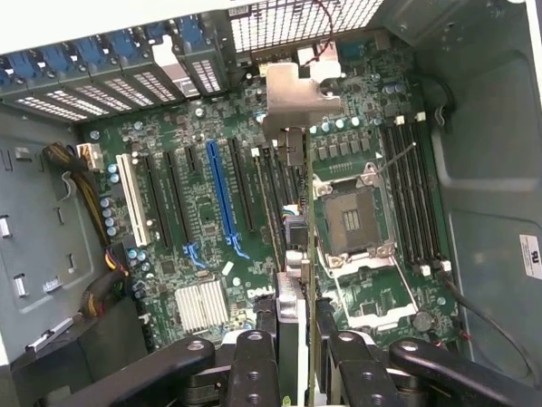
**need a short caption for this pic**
A robot gripper holds a part above a motherboard inside an open computer case.

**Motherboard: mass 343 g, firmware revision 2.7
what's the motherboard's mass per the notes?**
The motherboard's mass is listed as 343 g.

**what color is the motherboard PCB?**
Green

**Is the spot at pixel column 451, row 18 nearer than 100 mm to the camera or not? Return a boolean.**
false

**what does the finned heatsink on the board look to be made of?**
It looks like bare, silvery metal, probably aluminum.

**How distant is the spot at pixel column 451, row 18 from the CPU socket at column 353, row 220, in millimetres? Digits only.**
182

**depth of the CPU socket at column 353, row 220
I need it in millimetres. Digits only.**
344

